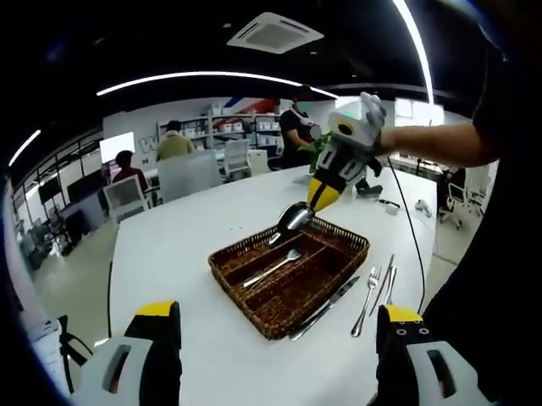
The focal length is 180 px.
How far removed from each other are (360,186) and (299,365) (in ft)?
2.915

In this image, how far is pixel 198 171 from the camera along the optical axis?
1.124 metres

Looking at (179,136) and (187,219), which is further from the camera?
(179,136)

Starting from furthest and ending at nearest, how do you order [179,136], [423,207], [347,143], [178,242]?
1. [179,136]
2. [423,207]
3. [178,242]
4. [347,143]

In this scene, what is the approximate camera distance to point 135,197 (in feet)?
4.771

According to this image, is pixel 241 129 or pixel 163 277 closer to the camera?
pixel 163 277

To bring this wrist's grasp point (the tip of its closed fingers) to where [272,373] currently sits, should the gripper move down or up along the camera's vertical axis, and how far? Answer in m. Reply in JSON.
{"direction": "down", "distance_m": 0.194}

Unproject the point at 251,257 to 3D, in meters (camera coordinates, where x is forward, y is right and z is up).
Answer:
(0.473, -0.084, -0.100)

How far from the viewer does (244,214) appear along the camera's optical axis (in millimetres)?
726

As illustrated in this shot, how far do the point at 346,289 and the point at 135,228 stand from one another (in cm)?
89.2

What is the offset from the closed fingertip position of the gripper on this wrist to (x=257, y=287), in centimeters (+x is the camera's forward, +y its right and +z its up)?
(25.5, -5.1, -9.9)

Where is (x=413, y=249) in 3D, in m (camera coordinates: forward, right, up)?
(0.461, 0.426, -0.095)

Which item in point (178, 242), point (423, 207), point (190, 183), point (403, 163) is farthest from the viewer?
point (403, 163)

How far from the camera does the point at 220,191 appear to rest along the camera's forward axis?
1.026 metres

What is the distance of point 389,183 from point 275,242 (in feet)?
3.446

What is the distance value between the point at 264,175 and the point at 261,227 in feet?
2.554

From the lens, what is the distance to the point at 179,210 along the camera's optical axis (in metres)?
0.803

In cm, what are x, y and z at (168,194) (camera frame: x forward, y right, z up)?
(102.8, -76.4, 18.0)

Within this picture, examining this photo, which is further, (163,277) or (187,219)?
(187,219)

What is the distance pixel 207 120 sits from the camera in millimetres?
4346

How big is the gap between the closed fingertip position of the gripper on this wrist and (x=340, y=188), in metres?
0.195

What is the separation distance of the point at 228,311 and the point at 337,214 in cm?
54.7

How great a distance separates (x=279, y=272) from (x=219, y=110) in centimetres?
544.1

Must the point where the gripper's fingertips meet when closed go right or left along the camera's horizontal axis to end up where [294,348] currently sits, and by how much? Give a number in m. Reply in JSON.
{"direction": "right", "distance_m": 0.024}

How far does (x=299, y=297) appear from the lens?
35.3cm

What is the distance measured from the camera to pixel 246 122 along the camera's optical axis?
11.505 ft

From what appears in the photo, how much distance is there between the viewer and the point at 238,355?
0.774ft
